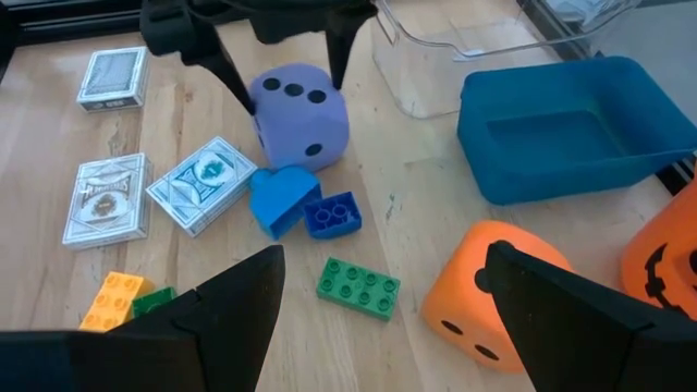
(1) Which horizontal and vertical shift centers the end effector on the purple die at (296, 114) (mm)?
Solution: Left: 59 mm and up: 16 mm
(2) What about the blue bin at (566, 137), within 290 mm of the jaw tips? Answer yes or no.
Solution: No
(3) The purple die at (296, 114): how far in front of the fingers, along the direction the hand points (mm)?
Solution: 224 mm
